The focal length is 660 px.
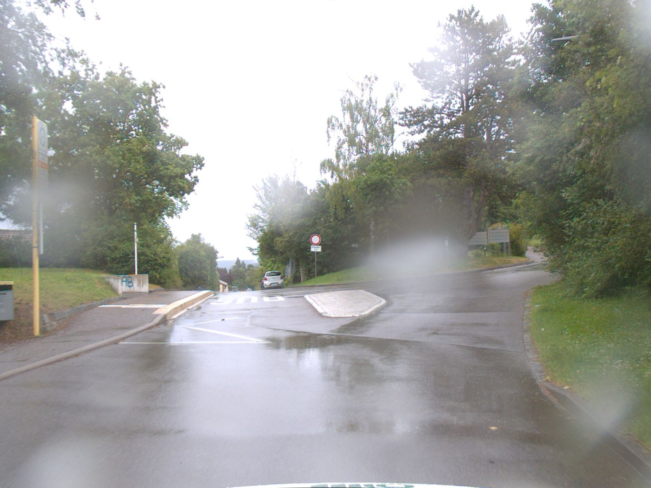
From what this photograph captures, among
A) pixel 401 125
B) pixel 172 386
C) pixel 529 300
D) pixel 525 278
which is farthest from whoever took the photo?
pixel 401 125

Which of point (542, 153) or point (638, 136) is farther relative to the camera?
point (542, 153)

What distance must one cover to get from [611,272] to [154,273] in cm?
1955

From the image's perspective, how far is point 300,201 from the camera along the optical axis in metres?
46.6

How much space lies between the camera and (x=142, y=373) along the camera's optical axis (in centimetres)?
781

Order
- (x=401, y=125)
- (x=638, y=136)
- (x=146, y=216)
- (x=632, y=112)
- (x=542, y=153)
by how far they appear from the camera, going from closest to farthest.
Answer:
(x=632, y=112) → (x=638, y=136) → (x=542, y=153) → (x=146, y=216) → (x=401, y=125)

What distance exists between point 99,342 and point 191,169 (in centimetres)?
1935

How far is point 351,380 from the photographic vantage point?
7292 millimetres

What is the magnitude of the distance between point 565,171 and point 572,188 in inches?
16.1

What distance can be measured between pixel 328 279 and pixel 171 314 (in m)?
18.3

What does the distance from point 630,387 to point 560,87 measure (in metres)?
12.2

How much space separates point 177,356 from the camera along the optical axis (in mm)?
8929

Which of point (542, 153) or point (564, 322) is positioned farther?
point (542, 153)

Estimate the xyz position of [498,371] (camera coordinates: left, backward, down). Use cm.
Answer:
(-208, -789, 146)

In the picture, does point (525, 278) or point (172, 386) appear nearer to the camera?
point (172, 386)

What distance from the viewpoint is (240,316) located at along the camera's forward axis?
14.3m

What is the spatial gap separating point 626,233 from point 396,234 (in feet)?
98.8

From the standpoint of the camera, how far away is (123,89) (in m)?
28.3

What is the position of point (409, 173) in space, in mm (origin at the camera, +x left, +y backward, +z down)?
(-4782, -37379, -3847)

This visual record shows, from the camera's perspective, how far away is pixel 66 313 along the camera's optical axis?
13.1 metres

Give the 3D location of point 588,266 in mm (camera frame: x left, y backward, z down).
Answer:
(-5464, -13656, 452)

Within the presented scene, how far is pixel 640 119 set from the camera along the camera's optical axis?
9.06 meters

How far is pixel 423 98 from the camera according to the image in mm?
35767
